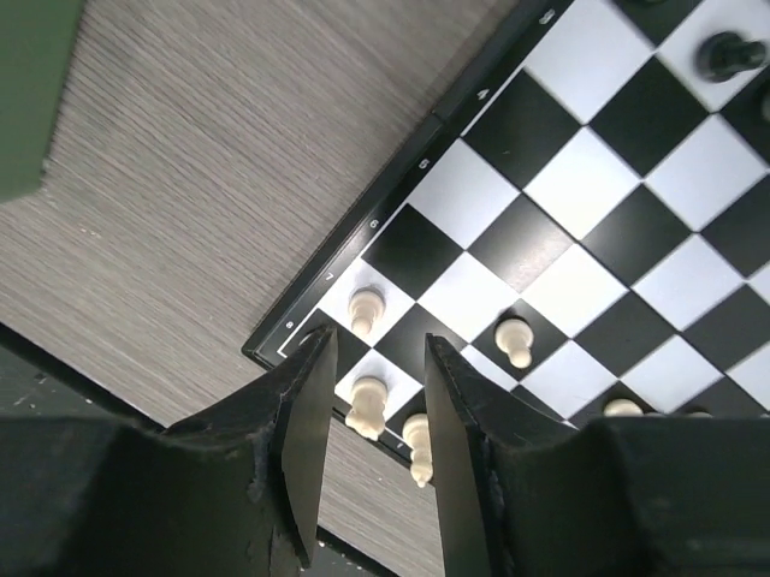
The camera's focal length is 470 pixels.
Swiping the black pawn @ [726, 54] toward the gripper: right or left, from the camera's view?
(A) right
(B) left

(B) left

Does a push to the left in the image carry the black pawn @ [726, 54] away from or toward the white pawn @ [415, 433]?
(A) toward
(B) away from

(A) toward

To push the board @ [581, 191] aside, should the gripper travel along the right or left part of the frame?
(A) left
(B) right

(B) right

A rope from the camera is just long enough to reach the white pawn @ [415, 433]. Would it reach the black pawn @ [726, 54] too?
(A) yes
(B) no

(A) yes

